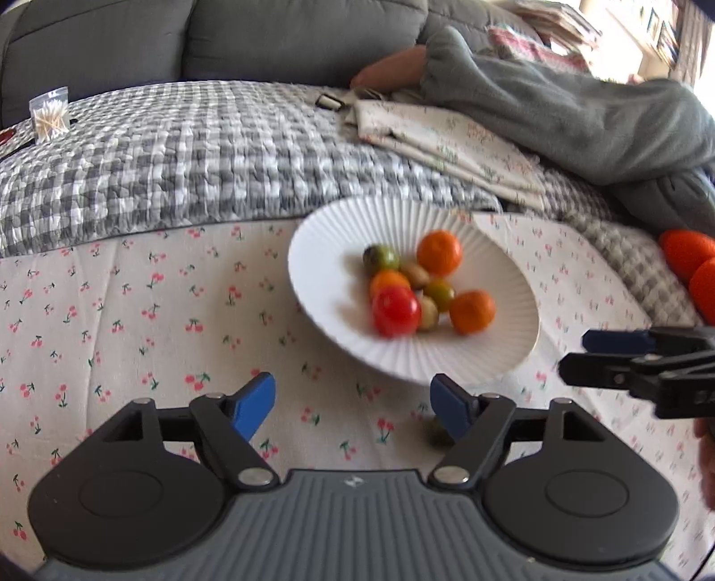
Query: Can you tell how far point [415, 375] is from the camera?
Result: 195 mm
Query: which of point [195, 122] and point [518, 540] does the camera see from farther away
Result: Point [195, 122]
Query: If I'm looking through this camera, how far away is point [344, 127]?
Result: 425 mm
Query: How far is point [176, 267] from where the picture was taken?
Result: 269 mm
Query: Quick one: point [440, 21] or point [283, 207], which is farther out from the camera?
Result: Point [440, 21]
